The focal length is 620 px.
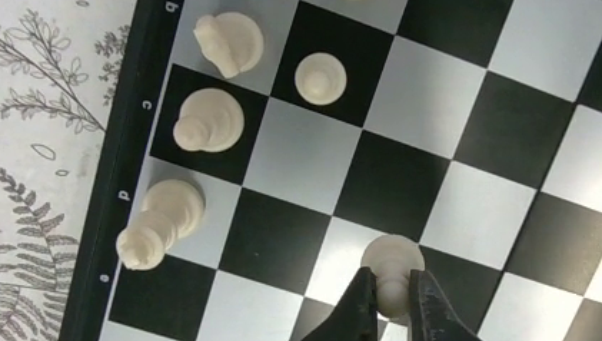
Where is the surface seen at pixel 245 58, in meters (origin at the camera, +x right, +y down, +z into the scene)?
(-0.016, -0.034, 0.195)

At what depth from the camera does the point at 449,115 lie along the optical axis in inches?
7.86

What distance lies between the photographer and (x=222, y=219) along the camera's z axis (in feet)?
0.707

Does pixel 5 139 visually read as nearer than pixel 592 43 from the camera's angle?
No

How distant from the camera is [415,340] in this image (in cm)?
9.4

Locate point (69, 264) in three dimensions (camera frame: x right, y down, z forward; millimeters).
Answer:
(-85, 35, 244)

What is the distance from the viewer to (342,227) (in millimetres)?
212

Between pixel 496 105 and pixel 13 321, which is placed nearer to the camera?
pixel 496 105

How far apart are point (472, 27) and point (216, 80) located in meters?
0.083

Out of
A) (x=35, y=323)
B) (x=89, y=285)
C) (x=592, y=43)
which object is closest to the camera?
(x=592, y=43)

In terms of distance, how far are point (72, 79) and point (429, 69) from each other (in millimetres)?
121

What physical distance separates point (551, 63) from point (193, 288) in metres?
0.143

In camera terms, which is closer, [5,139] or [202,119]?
[202,119]

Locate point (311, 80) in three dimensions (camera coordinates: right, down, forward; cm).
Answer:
(0.4, -2.7, 19.5)

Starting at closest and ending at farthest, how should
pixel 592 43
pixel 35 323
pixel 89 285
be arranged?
pixel 592 43 < pixel 89 285 < pixel 35 323

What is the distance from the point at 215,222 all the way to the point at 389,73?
0.077 metres

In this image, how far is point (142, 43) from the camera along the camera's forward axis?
0.204 metres

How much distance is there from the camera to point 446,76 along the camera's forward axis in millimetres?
197

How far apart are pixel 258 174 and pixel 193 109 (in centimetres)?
2.9

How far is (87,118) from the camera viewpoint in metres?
0.229

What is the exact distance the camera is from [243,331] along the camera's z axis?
22.5 centimetres

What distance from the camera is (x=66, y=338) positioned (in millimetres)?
234
